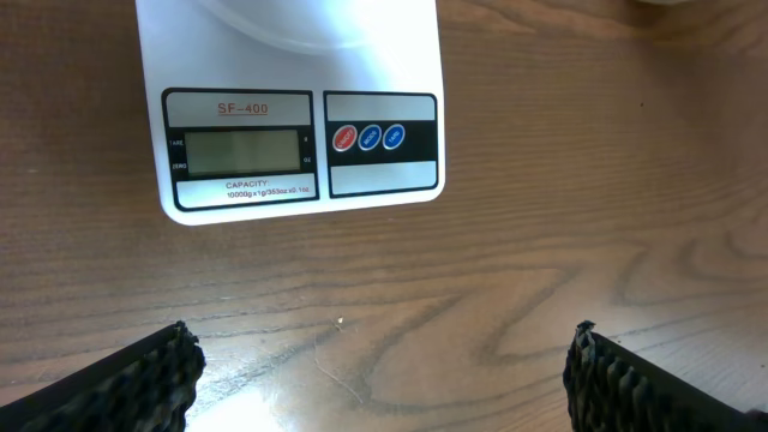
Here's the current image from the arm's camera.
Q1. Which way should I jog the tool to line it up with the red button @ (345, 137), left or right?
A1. left

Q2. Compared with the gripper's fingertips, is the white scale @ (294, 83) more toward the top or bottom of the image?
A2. top

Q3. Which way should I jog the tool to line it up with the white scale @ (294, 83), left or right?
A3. left

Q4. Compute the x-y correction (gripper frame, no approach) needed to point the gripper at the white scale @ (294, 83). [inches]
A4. 1.8 in left and 1.8 in up

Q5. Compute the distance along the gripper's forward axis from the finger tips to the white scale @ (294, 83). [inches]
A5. roughly 5.2 in

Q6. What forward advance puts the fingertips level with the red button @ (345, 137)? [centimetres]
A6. roughly 13.4 cm

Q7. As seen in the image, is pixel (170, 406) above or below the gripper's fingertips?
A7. below

